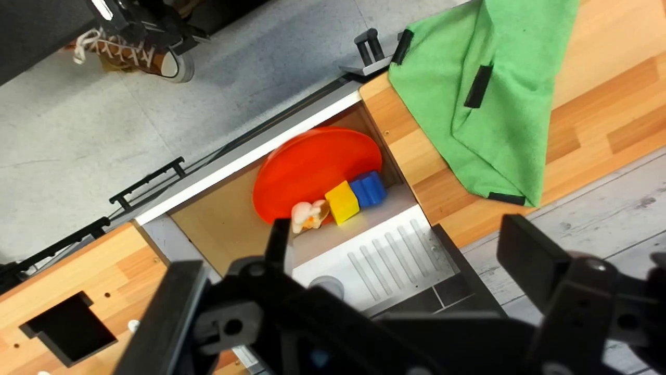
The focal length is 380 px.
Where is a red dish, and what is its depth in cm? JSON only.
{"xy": [307, 166], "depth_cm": 51.9}
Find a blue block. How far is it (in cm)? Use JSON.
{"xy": [368, 188], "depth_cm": 52.9}
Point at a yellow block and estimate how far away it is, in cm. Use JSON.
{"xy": [340, 202], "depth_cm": 54.9}
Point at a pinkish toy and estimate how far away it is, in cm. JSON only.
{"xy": [304, 216], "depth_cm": 53.6}
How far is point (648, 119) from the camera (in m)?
0.46
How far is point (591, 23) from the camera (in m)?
0.42
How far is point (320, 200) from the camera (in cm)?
56.4
